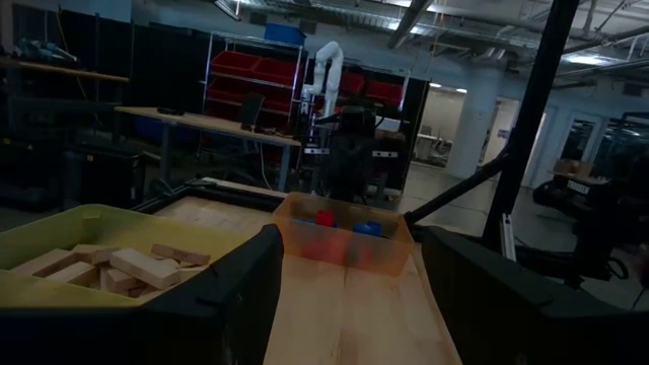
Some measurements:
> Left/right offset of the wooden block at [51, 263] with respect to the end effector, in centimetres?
34cm left
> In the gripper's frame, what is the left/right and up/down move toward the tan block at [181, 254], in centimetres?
22cm left; 19cm down
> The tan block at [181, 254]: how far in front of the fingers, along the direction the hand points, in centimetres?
30cm
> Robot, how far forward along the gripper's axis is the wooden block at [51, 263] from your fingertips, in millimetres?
232mm
